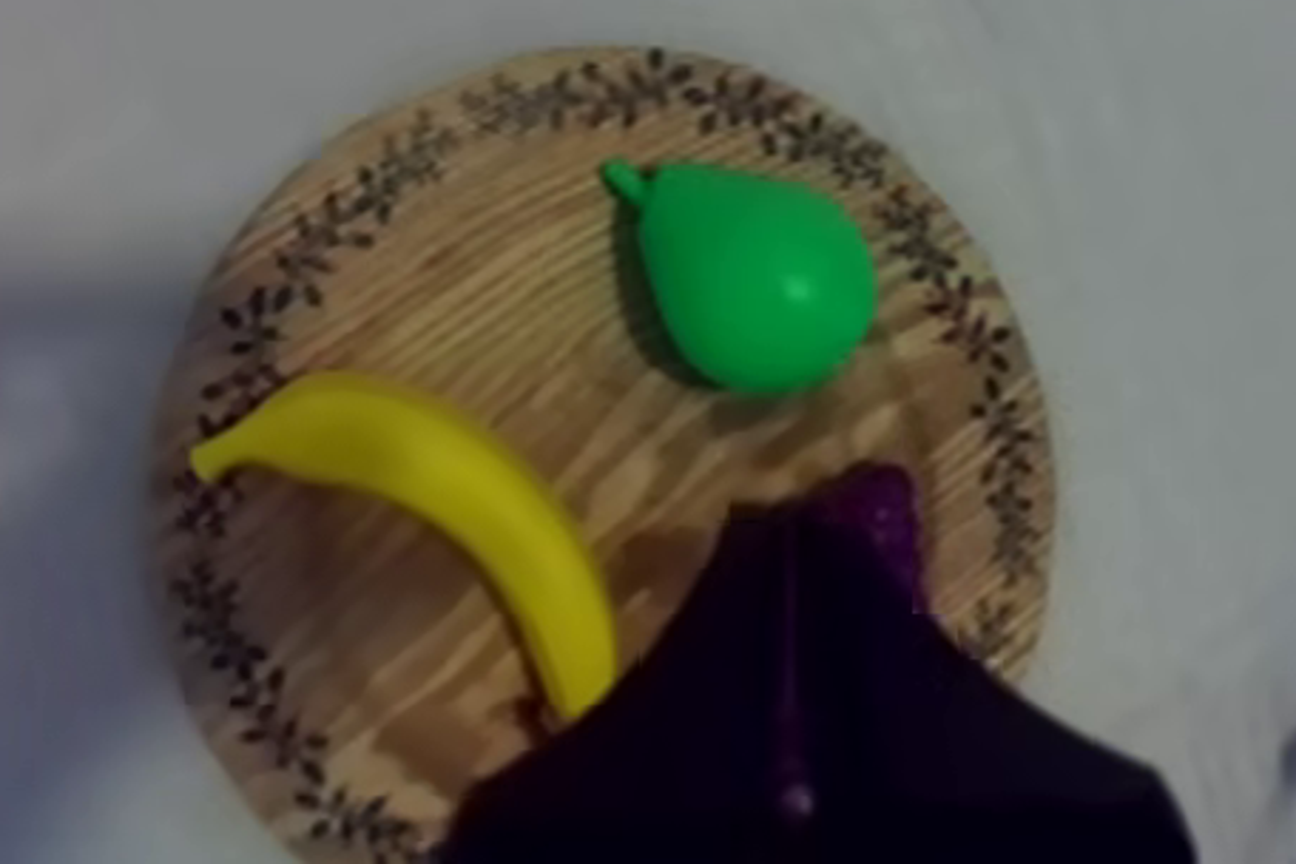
Q1. From where this photo was taken, how far away is the pear, in meters? Number only.
A1. 0.346

Q2. From where this photo was taken, how far away is the wooden board, in meters? Number only.
A2. 0.356

Q3. The pear — how wide is it in reality, in meters? Number only.
A3. 0.068

Q4. Let me check the distance from the pear at x=760, y=265 to the wooden board at x=427, y=268. Give it in meters. Number only.
A4. 0.112

